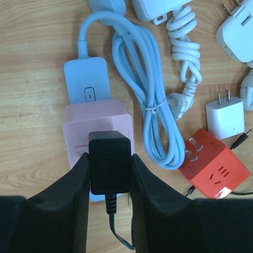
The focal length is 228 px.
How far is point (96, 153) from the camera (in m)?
0.13
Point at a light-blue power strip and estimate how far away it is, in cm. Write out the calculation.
Position in the image: (86, 84)
Edges: (66, 83), (108, 77)
Apparent size = sqrt((108 - 66)^2 + (83 - 77)^2) = 42 px
True size: about 4.3 cm
Depth = focal length * true size / apparent size = 228 * 4.3 / 42 = 23.3 cm
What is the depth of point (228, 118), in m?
0.28
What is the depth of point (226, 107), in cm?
27.3
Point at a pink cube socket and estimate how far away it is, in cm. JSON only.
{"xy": [97, 119], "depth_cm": 18.9}
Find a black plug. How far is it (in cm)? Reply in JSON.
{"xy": [109, 167], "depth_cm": 13.4}
